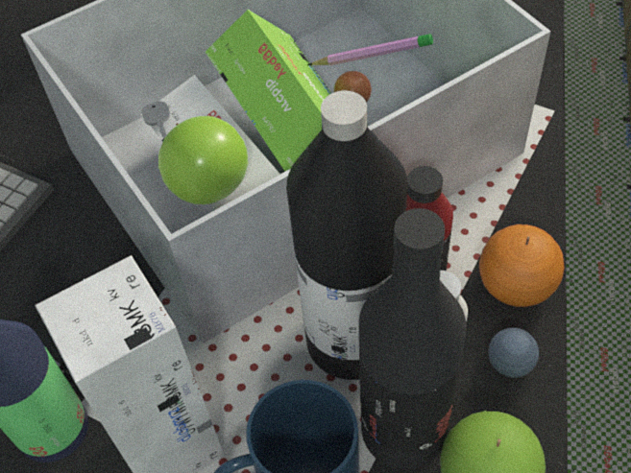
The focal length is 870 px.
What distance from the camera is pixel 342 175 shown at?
586mm

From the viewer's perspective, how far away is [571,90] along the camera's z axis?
222.1 centimetres

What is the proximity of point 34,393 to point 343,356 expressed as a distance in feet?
0.847

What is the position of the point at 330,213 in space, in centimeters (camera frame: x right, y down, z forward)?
(1.1, -1.6, 60.1)

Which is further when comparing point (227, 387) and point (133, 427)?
point (227, 387)

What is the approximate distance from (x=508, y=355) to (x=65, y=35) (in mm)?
525

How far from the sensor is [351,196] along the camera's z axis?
1.944 ft

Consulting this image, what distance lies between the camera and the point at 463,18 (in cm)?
90.4

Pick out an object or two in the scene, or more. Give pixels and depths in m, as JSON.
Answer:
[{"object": "pencil", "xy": [376, 50], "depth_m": 0.885}, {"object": "mug", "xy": [299, 450], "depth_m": 0.754}, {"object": "box", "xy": [133, 374], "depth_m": 0.584}]

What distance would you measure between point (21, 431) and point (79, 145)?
308 mm

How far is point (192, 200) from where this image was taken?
795 mm

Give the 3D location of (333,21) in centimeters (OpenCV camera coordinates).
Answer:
(2.2, -26.4, 107.3)

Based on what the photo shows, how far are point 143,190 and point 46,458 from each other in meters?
0.306

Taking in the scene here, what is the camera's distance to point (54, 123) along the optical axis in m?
1.003

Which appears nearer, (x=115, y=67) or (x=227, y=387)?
(x=227, y=387)

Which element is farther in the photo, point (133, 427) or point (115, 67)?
point (115, 67)

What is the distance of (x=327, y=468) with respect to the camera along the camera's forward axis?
74.3 cm

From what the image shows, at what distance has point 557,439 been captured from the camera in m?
0.751
